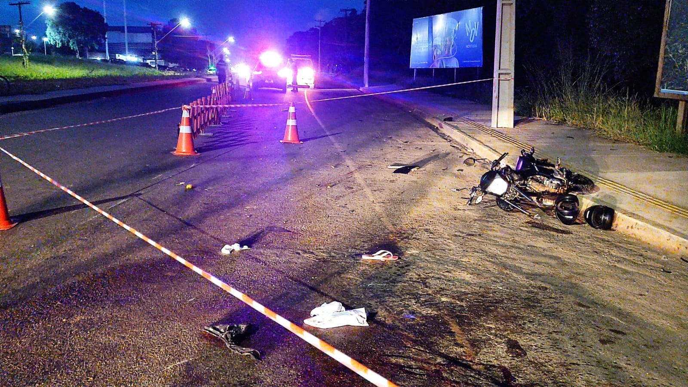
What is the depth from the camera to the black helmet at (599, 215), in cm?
690.2
